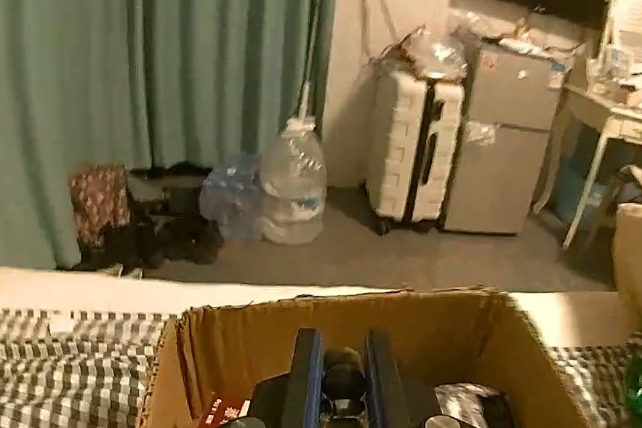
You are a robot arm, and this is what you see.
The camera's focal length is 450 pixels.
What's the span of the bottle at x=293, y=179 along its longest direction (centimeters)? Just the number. 47.5
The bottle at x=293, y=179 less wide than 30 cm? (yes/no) yes
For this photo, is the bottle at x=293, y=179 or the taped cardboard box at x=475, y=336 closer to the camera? taped cardboard box
